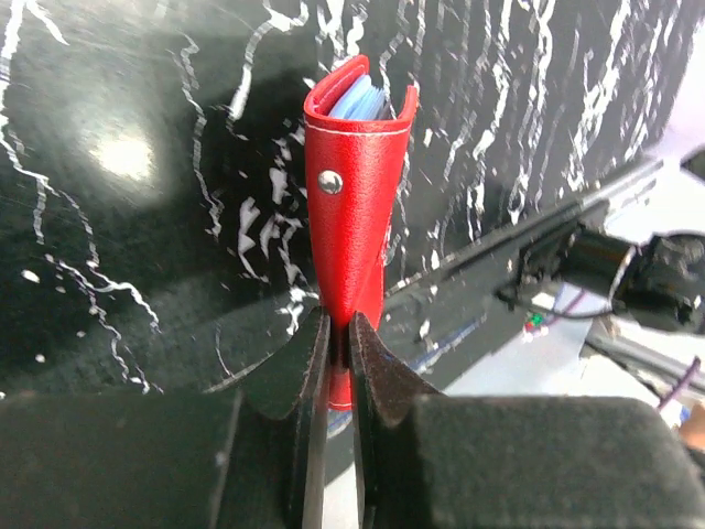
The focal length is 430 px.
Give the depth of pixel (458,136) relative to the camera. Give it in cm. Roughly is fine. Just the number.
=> 26
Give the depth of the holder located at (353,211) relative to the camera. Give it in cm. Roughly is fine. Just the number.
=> 11
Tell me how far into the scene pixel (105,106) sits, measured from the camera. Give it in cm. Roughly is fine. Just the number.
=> 13
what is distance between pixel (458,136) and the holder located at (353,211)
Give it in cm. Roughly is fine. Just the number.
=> 17
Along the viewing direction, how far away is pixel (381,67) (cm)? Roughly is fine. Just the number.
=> 20
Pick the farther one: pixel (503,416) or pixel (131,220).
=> pixel (131,220)
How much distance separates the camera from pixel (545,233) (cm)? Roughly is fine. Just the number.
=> 41
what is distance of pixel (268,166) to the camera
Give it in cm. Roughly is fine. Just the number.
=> 18
